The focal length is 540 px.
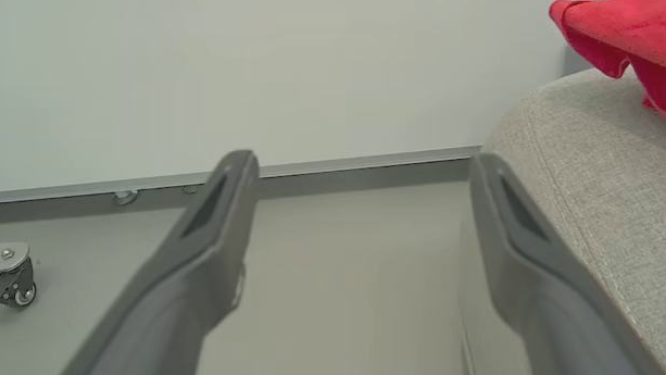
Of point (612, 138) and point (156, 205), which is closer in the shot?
point (612, 138)

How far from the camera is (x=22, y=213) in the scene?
0.86 meters

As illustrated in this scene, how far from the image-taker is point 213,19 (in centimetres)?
60.7

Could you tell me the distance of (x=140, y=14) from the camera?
0.60 metres

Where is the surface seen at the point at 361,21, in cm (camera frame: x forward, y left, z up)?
(61.1, -3.4, 19.6)

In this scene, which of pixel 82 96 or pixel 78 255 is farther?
pixel 78 255

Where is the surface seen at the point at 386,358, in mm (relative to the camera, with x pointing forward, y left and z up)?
(603, -59, -184)

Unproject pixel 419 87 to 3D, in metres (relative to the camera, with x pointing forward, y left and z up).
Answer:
(0.671, -0.112, 0.128)

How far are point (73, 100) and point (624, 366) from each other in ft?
2.38

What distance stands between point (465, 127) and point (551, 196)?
413 mm

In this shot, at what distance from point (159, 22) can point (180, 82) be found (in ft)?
0.27

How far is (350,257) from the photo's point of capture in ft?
2.34

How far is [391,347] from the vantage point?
612 millimetres

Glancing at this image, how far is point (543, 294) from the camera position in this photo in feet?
0.26

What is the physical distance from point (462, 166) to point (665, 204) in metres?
0.55

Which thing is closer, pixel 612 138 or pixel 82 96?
pixel 612 138

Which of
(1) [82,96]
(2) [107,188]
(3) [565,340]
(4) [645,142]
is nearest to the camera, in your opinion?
(3) [565,340]

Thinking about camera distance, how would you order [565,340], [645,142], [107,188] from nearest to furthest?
1. [565,340]
2. [645,142]
3. [107,188]

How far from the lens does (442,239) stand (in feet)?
2.34

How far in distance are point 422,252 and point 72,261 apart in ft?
1.60

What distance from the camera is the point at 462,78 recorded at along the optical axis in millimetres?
663

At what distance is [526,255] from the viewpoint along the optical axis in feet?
0.27

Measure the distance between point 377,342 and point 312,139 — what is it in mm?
272
